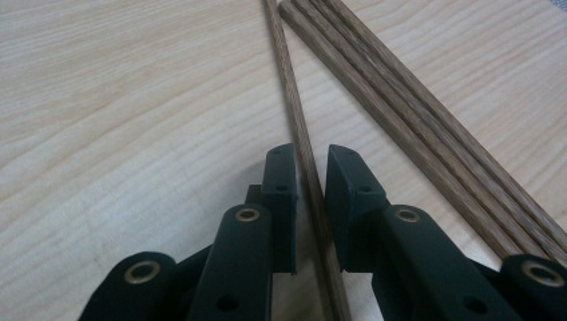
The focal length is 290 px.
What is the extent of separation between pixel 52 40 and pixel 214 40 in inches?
3.15

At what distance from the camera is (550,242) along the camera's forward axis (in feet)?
0.306

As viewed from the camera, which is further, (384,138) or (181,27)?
(181,27)

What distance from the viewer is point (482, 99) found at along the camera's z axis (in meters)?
0.136

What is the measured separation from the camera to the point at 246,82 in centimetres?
13.6

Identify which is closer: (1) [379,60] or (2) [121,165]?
(2) [121,165]

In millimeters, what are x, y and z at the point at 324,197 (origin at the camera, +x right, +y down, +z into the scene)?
(14, 12, 99)

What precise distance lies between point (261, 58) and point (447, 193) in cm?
10.3

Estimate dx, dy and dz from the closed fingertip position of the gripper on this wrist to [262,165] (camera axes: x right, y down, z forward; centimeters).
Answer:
(-1.8, -0.6, 0.4)

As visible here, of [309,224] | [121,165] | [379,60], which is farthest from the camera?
[379,60]

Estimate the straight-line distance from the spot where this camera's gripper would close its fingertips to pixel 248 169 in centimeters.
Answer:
2.4

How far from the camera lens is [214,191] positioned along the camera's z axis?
0.112 m

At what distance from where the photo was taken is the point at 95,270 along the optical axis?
98 millimetres

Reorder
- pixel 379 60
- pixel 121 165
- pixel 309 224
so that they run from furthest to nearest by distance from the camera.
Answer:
pixel 379 60, pixel 121 165, pixel 309 224

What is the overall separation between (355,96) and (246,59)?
0.055 m

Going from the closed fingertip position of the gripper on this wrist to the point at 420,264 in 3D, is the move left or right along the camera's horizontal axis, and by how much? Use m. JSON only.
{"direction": "right", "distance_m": 0.016}

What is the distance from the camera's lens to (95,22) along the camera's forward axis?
15.0 centimetres

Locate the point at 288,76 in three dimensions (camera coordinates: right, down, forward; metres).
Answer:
(0.002, -0.039, 0.136)

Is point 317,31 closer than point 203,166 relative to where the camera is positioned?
No

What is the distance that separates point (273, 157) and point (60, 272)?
8.2 cm

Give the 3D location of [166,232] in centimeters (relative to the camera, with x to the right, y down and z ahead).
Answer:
(-4.2, 2.6, 10.5)

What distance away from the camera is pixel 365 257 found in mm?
77

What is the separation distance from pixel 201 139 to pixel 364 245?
78 mm

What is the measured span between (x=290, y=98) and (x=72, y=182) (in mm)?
94

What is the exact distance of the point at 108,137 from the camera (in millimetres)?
121

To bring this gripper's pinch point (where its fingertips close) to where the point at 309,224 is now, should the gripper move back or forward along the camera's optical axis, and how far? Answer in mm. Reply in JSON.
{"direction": "back", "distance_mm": 19}

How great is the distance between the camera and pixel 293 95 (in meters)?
0.132
